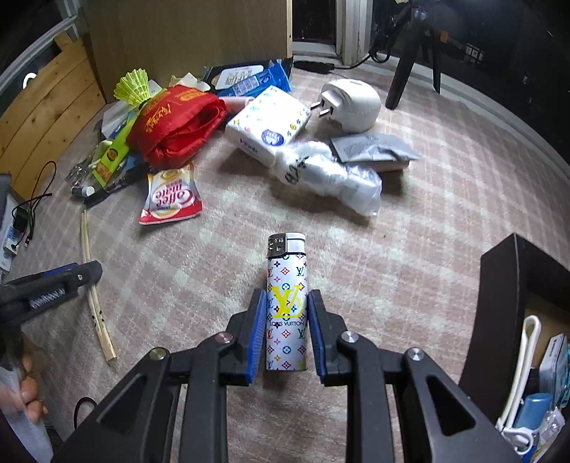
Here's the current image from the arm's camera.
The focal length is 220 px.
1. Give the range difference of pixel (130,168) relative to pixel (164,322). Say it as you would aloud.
eight centimetres
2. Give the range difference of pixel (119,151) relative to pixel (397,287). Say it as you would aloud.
eight centimetres
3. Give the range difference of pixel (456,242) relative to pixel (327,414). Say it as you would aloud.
four centimetres
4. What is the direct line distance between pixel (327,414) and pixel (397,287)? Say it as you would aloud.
ten centimetres
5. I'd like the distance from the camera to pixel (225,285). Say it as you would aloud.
fifteen centimetres
